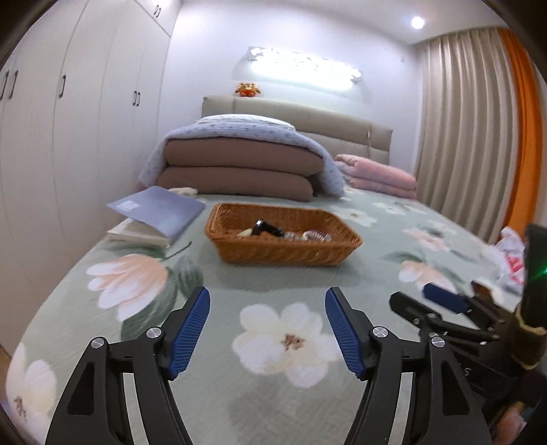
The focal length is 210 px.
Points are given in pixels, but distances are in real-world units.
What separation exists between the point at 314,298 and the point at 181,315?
254mm

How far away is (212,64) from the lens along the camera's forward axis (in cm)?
149.2

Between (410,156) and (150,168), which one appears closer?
(150,168)

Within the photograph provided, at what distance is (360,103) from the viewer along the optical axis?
173.0 centimetres

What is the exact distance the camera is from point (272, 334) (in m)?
0.236

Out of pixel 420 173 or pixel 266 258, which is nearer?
pixel 266 258

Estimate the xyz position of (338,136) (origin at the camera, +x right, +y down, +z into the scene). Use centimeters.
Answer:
(63.9, -90.0, 172.5)

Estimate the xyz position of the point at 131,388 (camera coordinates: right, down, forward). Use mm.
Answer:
(-138, 153, 134)

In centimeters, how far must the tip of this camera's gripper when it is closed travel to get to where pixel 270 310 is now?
16.0

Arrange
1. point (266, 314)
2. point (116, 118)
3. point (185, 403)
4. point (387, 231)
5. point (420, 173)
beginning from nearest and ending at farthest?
1. point (185, 403)
2. point (266, 314)
3. point (387, 231)
4. point (116, 118)
5. point (420, 173)

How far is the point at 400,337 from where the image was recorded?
0.760 feet

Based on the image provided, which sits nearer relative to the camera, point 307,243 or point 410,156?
point 307,243

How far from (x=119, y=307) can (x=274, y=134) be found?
72.7cm

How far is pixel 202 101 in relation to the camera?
5.388 feet

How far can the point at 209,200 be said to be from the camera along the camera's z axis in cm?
68.4

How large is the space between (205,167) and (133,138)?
1164mm

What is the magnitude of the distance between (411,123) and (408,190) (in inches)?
47.12

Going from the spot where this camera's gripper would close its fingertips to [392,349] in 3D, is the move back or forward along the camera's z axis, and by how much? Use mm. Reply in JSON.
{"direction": "back", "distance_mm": 69}

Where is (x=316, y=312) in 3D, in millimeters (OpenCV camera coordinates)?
(66, 110, 280)

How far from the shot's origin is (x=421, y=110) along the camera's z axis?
166.5 cm

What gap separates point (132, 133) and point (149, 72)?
24.24 inches

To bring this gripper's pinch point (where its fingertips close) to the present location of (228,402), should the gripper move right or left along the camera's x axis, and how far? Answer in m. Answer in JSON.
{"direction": "left", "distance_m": 0.039}

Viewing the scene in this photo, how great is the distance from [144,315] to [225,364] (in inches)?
5.02

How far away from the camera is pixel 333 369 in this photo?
19.3 centimetres

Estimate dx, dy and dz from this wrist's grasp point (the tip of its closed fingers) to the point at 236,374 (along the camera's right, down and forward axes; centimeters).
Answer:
(-3.4, 10.9, 5.0)

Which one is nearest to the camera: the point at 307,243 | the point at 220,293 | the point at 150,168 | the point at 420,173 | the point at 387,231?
the point at 220,293

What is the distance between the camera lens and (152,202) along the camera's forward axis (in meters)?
0.469
